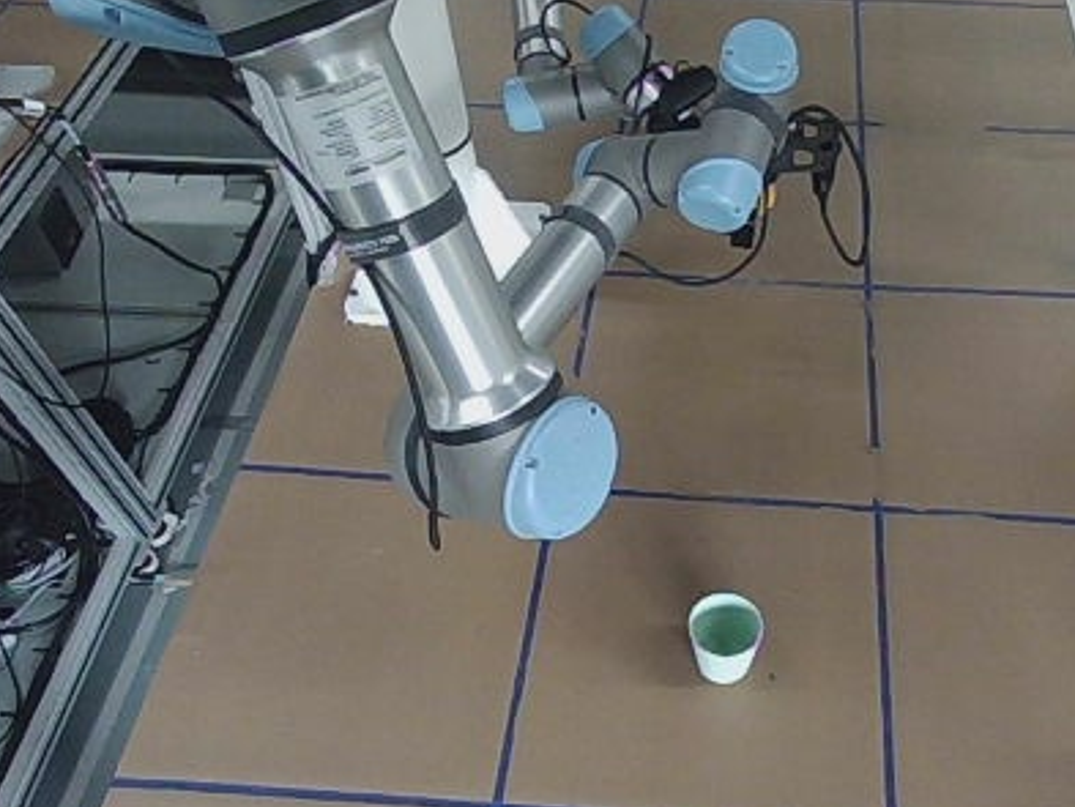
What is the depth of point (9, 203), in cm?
165.3
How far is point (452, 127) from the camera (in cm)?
126.0
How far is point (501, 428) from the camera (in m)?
0.761
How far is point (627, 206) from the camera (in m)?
1.038
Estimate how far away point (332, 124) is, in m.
0.640
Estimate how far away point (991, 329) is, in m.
1.419
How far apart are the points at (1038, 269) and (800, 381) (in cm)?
43.6
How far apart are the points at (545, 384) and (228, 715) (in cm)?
57.9
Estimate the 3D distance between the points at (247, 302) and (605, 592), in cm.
180.3
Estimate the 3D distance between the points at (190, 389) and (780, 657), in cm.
178.1
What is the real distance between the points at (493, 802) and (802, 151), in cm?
77.8
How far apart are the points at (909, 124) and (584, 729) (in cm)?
118.8
